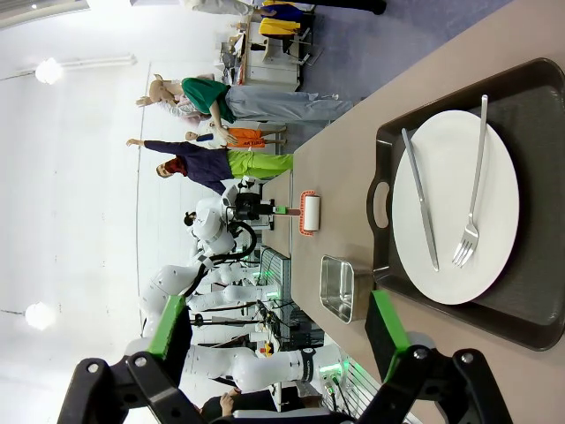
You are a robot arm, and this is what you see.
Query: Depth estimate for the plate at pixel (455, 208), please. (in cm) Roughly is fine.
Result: 39cm.
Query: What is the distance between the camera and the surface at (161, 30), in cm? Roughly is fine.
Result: 398cm.
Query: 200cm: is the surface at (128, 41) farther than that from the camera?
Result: Yes.
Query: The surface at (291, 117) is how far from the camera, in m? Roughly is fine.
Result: 2.39m.
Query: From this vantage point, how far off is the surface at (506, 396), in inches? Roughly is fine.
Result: 11in.
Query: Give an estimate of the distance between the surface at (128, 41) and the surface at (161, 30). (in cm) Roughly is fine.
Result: 58cm.
